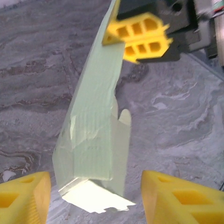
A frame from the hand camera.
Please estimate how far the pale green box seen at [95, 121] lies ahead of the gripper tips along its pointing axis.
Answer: 1.6 inches more.
